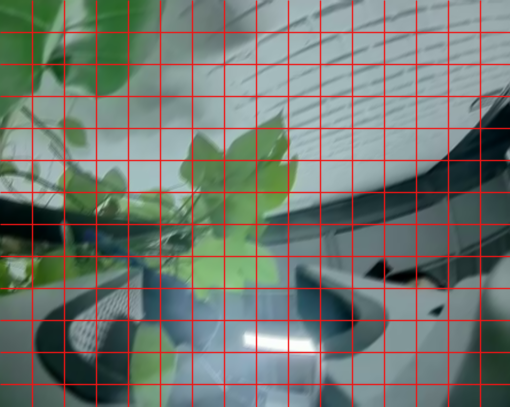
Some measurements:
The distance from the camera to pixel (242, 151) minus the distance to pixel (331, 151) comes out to -46 centimeters.
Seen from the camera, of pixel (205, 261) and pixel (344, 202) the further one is pixel (344, 202).
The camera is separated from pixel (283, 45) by 28 centimeters.
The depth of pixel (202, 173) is 42 centimeters.
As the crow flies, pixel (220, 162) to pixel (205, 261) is 22 centimeters.
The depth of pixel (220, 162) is 38 centimeters.
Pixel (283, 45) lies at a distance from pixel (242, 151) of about 25 centimeters.
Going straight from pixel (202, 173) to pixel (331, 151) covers 66 centimeters.
